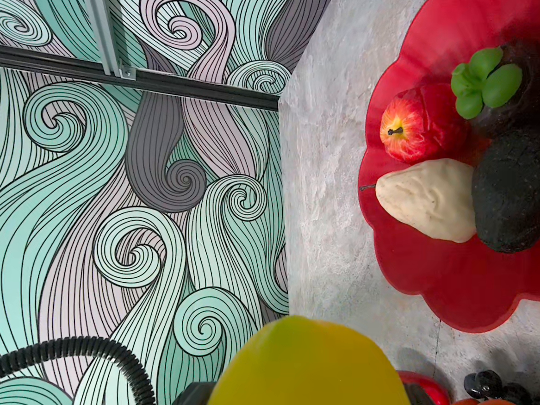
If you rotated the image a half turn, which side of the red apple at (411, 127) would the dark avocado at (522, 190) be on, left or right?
Left.
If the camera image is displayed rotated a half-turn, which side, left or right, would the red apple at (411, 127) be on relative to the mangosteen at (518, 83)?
Right.
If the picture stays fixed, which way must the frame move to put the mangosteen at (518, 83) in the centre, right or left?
Right.
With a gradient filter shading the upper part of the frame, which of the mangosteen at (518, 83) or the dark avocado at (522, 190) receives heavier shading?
The mangosteen.
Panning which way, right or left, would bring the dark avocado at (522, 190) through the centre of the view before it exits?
Right.
